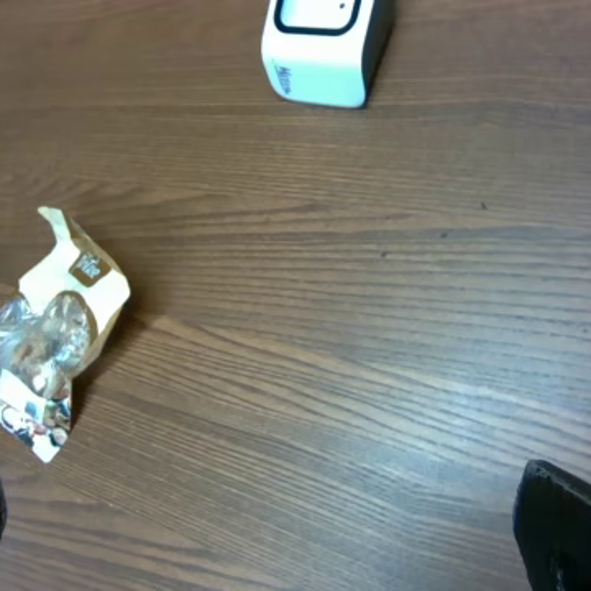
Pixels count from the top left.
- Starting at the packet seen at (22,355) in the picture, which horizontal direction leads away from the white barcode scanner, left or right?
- Left
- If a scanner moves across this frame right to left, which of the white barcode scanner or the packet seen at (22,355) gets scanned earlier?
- The white barcode scanner
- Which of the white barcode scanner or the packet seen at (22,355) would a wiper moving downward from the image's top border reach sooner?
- The white barcode scanner
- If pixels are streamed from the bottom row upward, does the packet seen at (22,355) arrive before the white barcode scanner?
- Yes
